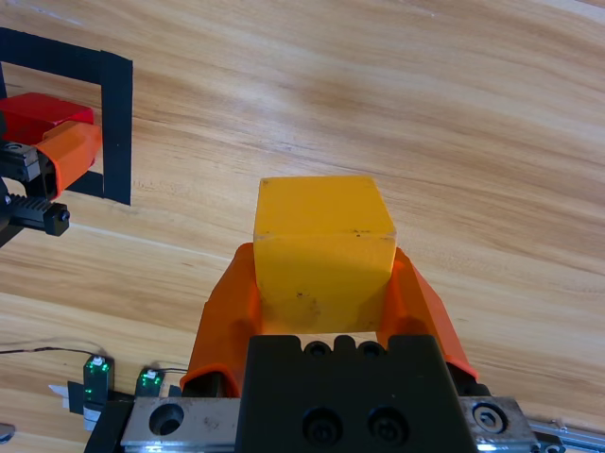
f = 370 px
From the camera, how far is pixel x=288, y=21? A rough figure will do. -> Around 21 centimetres.
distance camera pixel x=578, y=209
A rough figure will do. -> Around 26 centimetres.
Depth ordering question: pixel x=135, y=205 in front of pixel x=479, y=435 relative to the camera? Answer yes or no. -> No.
